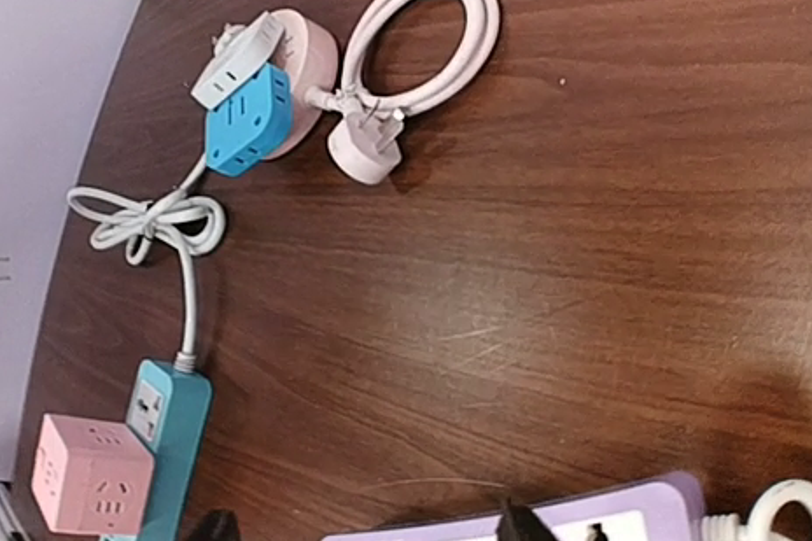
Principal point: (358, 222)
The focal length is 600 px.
Could you work out the 3D offset from the gripper's fingertips to the blue adapter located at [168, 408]? Three numbers please, in metres, along the camera axes: x right, y down, z forward.
=> (-0.120, 0.062, 0.255)
Output the position of the pink cube plug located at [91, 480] relative to the camera: x, y, z in metres, axes x right, y down, z forward.
=> (-0.158, 0.153, 0.305)
